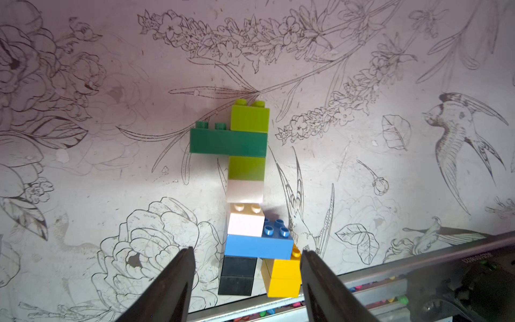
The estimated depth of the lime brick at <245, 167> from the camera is 15.6 centimetres.
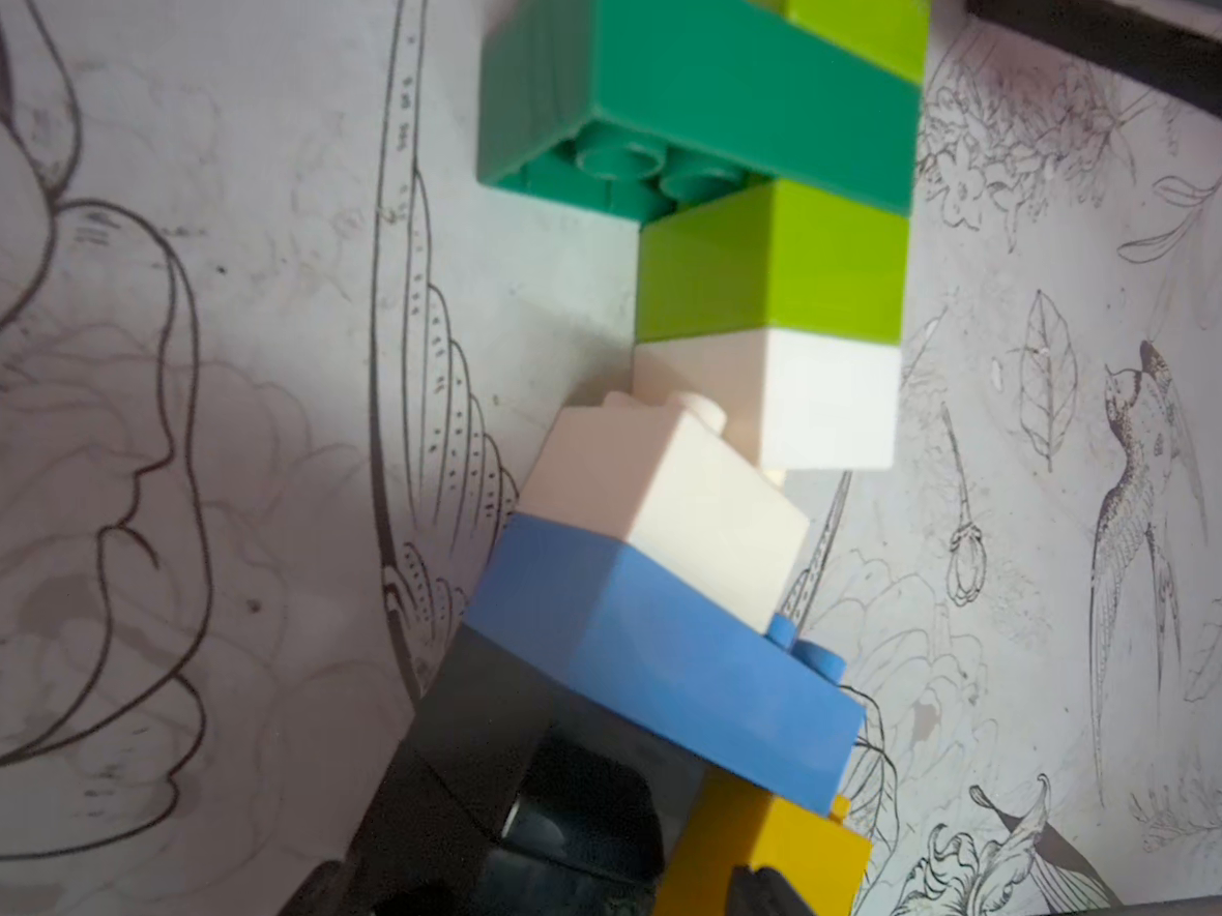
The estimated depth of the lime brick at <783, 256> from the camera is 10.1 centimetres.
